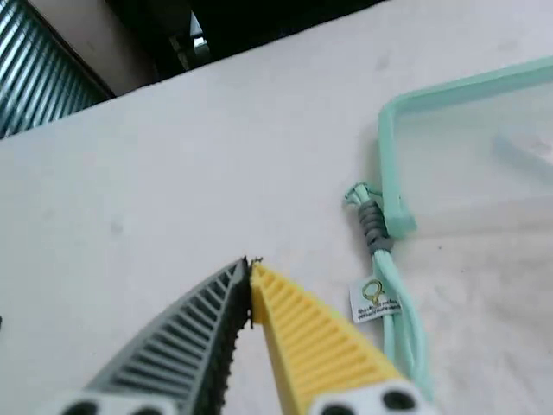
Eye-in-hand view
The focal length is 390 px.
Under 4 cm from the camera, pixel x=139, y=379?
=> no
Which of pixel x=389, y=291 or pixel x=432, y=15 is the shorter distance from the camera?
=> pixel x=389, y=291
is pixel x=520, y=47 more distant from the lens than pixel x=394, y=229
=> yes
What is the Euclidean distance between pixel x=33, y=163 and pixel x=520, y=47? No need to be exact.
=> 43 cm
Can you tell if pixel x=308, y=279 is more than 60 cm away from the camera?
=> no
Pixel x=394, y=229 from pixel x=432, y=15, distance? No need to be exact.
=> 24 cm
What's the depth to pixel x=33, y=163? No need to be exact.
=> 36 cm
